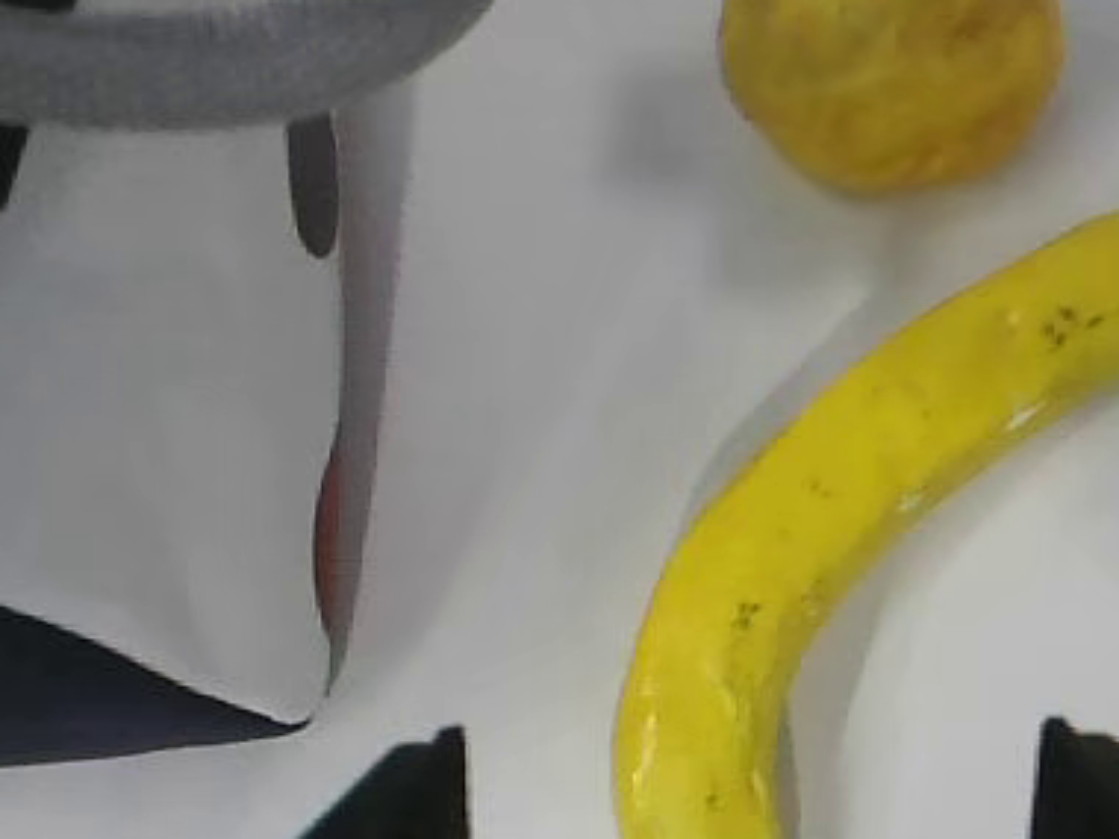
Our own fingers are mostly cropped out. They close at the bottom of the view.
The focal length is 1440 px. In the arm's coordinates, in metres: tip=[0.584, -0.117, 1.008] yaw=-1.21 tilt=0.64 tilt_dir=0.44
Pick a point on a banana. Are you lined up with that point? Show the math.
Banana: pixel (843, 537)
Going straight down, the gripper lands at: (780, 827)
Gap right in the image: about 0.014 m
Gap up in the image: about 0.056 m
Image right, in the arm's axes = (cos(yaw), sin(yaw)) = (cos(-1.21), sin(-1.21)) = (0.353, -0.936)
Image up, in the arm's axes = (-sin(yaw), cos(yaw)) = (0.936, 0.353)
Move = gap right * image right + gap up * image up = 0.014 * (0.353, -0.936) + 0.056 * (0.936, 0.353) = (0.057, 0.007) m
Goal = tip + move = (0.584, -0.117) + (0.057, 0.007) = (0.641, -0.110) m
Length of the move = sqrt(0.057^2 + 0.007^2) = 0.057 m
Lined up (within 0.02 m)? 0.057 >= 0.02, so no
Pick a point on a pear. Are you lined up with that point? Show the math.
Pear: pixel (887, 25)
Going straight down, the gripper lands at: (780, 827)
Gap right in the image: about 0.023 m
Gap up in the image: about 0.155 m
Image right, in the arm's axes = (cos(yaw), sin(yaw)) = (cos(-1.21), sin(-1.21)) = (0.353, -0.936)
Image up, in the arm's axes = (-sin(yaw), cos(yaw)) = (0.936, 0.353)
Move = gap right * image right + gap up * image up = 0.023 * (0.353, -0.936) + 0.155 * (0.936, 0.353) = (0.153, 0.033) m
Goal = tip + move = (0.584, -0.117) + (0.153, 0.033) = (0.737, -0.084) m
Length of the move = sqrt(0.153^2 + 0.033^2) = 0.157 m
Lined up (within 0.02 m)? 0.157 >= 0.02, so no
